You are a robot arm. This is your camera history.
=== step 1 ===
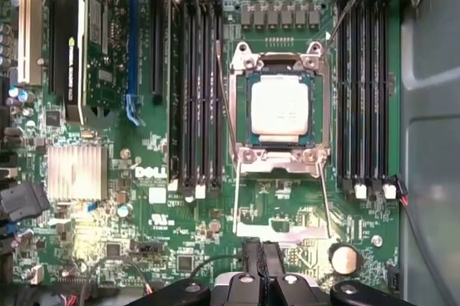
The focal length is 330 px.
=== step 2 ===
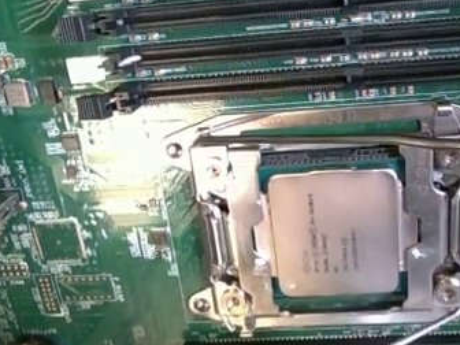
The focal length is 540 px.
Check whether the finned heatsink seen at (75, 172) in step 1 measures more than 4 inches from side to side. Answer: No.
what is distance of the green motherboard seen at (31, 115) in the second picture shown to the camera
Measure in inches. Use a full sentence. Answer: The green motherboard seen at (31, 115) in the second picture shown is at a depth of 6.5 inches.
